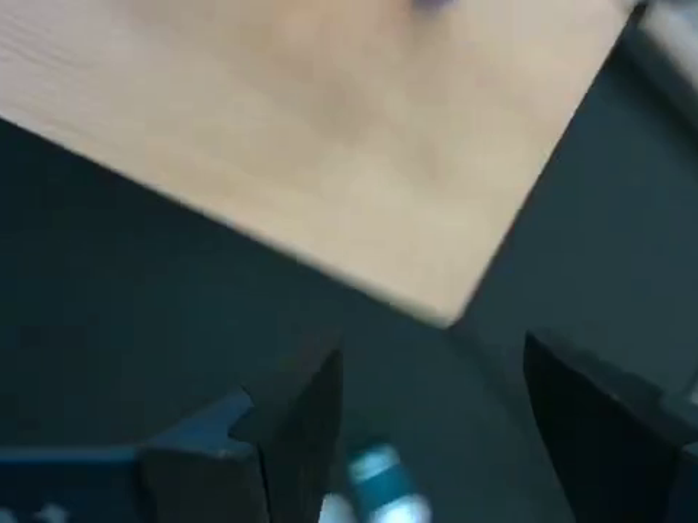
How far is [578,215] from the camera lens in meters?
0.321

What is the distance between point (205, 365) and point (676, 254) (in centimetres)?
36.0

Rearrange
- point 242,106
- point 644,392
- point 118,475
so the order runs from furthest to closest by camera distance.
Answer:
point 242,106, point 644,392, point 118,475

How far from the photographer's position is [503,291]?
0.324m

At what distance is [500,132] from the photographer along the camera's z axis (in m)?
0.247

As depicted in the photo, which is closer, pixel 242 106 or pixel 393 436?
pixel 242 106

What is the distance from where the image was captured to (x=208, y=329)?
11.84 inches

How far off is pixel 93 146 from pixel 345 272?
12.4cm

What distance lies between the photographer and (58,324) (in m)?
0.283

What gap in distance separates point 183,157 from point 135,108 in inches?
1.05

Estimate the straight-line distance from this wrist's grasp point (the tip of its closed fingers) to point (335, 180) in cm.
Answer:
14.1

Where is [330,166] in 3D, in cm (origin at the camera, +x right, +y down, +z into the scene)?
(-0.8, -4.6, 23.0)

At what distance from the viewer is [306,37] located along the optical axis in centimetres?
21.2

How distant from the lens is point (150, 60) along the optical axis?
0.203 metres

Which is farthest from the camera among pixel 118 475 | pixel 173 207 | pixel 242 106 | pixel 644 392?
pixel 173 207

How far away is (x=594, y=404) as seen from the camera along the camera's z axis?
0.071 m

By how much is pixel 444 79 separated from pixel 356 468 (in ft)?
0.835

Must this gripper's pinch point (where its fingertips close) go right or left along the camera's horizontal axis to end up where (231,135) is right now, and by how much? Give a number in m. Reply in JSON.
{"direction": "left", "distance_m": 0.073}

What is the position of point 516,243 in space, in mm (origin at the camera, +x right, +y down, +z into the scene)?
(116, -12, 316)

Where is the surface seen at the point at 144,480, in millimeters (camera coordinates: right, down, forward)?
(-15, 16, 36)

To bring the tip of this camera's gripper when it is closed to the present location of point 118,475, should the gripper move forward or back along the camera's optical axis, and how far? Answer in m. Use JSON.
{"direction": "back", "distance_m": 0.071}

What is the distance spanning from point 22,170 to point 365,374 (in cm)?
22.7

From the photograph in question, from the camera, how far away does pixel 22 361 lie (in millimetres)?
284

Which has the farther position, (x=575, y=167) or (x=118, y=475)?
(x=575, y=167)

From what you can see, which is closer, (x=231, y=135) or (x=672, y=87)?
(x=231, y=135)

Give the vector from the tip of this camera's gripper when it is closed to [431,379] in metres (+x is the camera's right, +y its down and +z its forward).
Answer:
(0.038, 0.064, 0.222)

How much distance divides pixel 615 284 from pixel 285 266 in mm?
248
